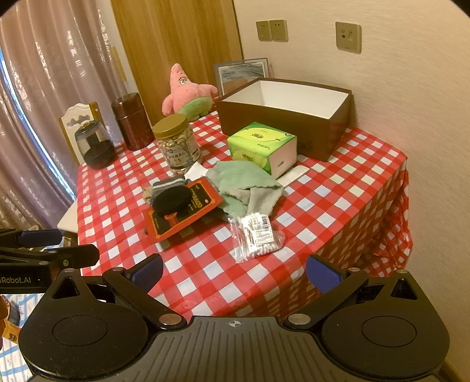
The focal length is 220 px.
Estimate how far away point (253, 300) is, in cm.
31.9
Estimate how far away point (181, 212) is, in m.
0.416
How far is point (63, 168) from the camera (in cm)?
135.3
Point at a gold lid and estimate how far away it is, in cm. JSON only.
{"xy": [169, 126], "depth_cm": 48.7}
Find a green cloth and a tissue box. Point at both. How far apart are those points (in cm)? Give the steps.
Green cloth: at (247, 189), depth ≈ 42.8 cm
Tissue box: at (266, 146), depth ≈ 43.6 cm
Offset across the image ≈ 9.8 cm
Depth offset = 43.6 - 42.8 = 0.8 cm
Straight-line distance = √(offset across the image² + depth offset²) = √(9.8² + 0.8²) = 9.8 cm
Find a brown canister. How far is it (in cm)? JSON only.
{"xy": [128, 107], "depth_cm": 62.3}
